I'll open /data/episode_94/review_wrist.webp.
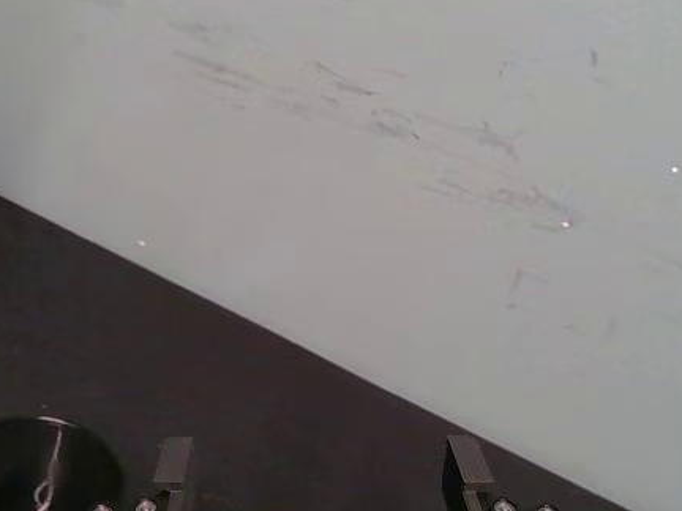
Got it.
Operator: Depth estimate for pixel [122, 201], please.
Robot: around 45.6 centimetres
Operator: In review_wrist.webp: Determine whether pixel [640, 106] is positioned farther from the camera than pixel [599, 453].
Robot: no
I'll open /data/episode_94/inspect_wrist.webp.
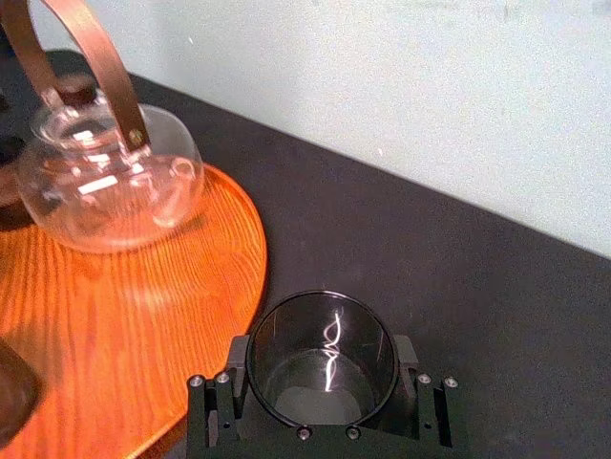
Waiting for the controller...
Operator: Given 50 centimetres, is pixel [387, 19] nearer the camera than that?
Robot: yes
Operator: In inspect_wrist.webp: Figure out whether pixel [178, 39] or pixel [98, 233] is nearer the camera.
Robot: pixel [98, 233]
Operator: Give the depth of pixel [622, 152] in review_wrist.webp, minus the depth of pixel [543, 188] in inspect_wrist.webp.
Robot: 4.9 centimetres
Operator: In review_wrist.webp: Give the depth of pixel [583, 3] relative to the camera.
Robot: around 33.6 centimetres
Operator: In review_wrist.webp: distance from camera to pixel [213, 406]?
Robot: around 35.6 centimetres
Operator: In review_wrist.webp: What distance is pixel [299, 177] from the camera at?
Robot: around 41.0 centimetres
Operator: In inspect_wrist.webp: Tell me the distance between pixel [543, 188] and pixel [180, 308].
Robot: around 29.8 centimetres
